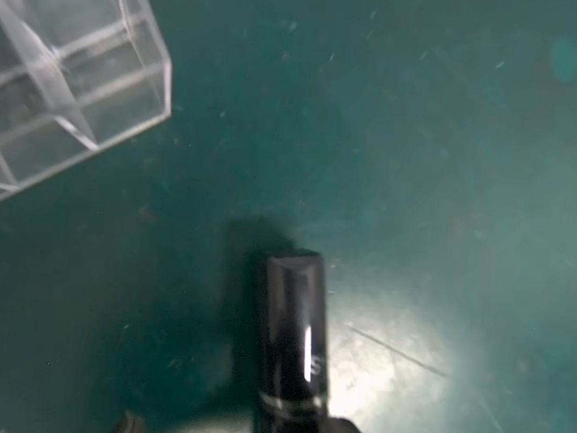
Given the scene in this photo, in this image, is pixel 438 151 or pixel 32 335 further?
pixel 438 151

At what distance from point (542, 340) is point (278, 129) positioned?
0.383 ft

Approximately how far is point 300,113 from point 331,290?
5.2 cm

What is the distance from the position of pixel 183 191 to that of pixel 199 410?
6.2 cm

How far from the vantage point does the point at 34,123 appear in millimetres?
88

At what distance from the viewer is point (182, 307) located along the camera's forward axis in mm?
101

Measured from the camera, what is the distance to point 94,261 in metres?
0.093

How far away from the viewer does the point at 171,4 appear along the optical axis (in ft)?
0.326

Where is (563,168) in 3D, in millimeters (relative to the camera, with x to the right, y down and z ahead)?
(93, -15, 141)

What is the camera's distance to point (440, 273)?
12.7cm

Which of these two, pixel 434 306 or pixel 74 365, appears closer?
pixel 74 365

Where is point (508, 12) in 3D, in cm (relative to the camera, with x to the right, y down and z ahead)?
(7.0, -6.2, 13.4)

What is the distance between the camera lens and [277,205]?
0.110 m

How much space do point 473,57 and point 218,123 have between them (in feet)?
0.284

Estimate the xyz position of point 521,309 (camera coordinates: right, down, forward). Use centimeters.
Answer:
(7.9, 3.1, 13.7)

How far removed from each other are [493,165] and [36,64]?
14.3 cm

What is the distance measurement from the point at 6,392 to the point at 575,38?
208 mm

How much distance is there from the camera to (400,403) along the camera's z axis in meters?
0.123

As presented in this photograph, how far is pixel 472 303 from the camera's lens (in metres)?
0.131

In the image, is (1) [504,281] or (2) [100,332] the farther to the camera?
(1) [504,281]

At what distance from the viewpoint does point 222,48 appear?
0.104 meters
